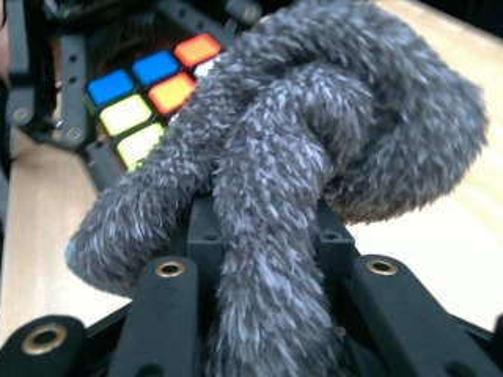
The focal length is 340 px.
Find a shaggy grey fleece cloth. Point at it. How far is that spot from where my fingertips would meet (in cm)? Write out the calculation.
Where the fingertips would meet: pixel (252, 208), depth ≈ 11.2 cm
Shaggy grey fleece cloth: pixel (330, 113), depth ≈ 7.6 cm
Forward = object depth − fingertip depth = 7.6 − 11.2 = -3.6 cm
Right of the fingertips ≈ 1.5 cm
Down from the fingertips ≈ -2.3 cm
Total distance = √(forward² + right² + down²) = √((-3.6)² + 1.5² + (-2.3)²) = 4.5 cm
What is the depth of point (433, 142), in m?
0.08
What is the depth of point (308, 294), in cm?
6.6
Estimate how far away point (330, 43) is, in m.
0.08
